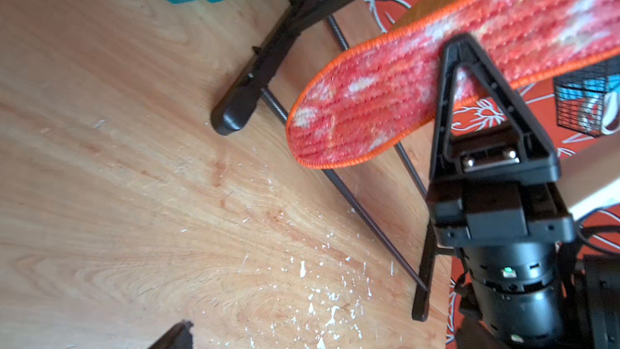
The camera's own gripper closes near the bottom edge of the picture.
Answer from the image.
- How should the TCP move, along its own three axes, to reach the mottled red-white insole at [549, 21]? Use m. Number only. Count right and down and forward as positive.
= (0.133, -0.095, 0.114)
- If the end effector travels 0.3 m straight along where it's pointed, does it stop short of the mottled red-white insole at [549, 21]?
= Nope.
